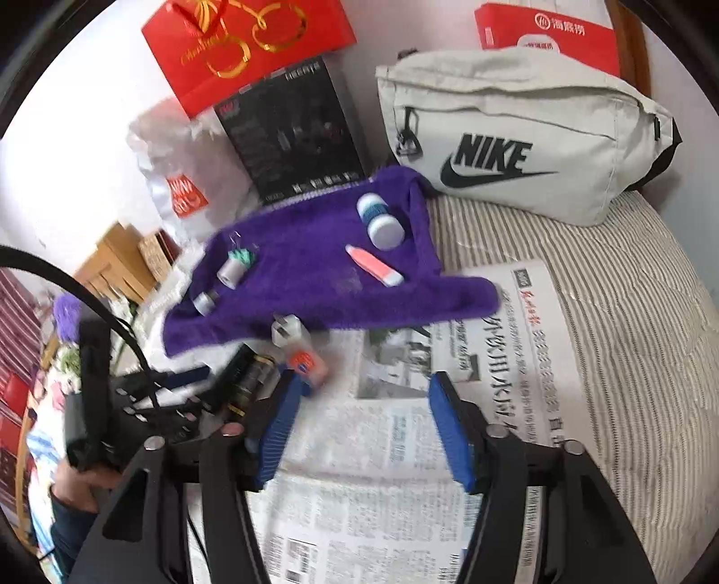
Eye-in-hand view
Q: Quick check: how far is the newspaper @ (494,359) from the spot at (165,145)? (Unit: cm) Round it. Format: JSON
A: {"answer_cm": 53}
Q: Quick check: how far is the spot at (245,179) from the Nike bag @ (508,139)? (Unit: cm) Round it. Format: JSON
A: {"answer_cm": 45}
Q: Quick check: how far is the spot at (288,394) from the spot at (290,484)? (Unit: cm) Round it. Format: JSON
A: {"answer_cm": 12}
Q: Quick check: how far is the spot at (382,178) from the spot at (190,123)? (Unit: cm) Round it. Format: JSON
A: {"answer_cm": 36}
